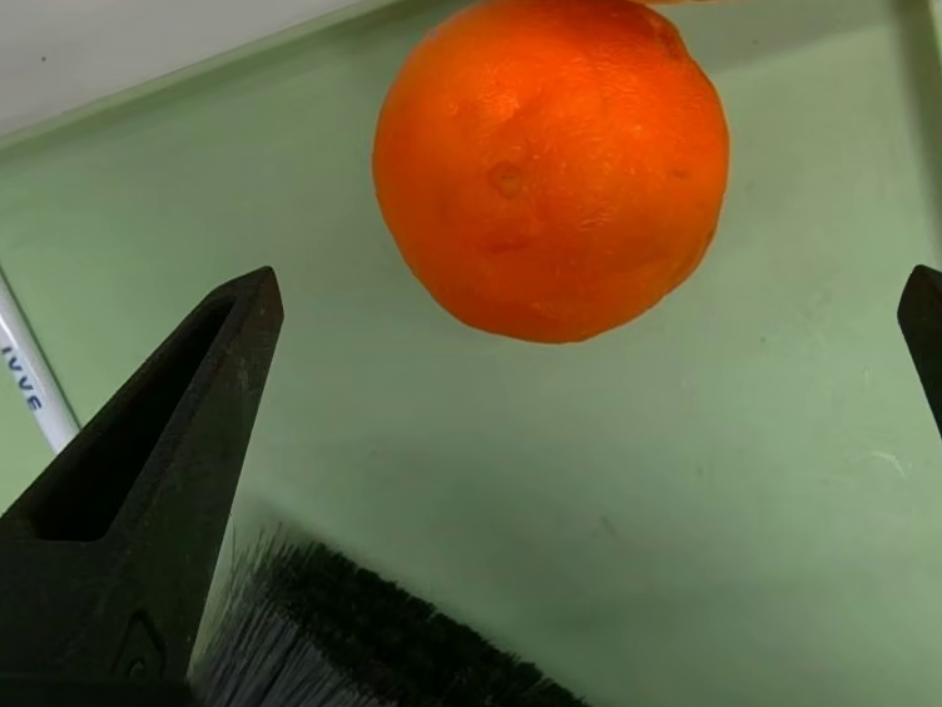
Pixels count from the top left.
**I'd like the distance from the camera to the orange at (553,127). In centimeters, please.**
I'd say 13.9 cm.

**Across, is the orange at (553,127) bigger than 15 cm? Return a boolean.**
False

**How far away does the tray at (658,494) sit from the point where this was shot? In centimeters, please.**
It's about 23.0 cm away.

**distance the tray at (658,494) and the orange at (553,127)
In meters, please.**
The distance is about 0.126 m.

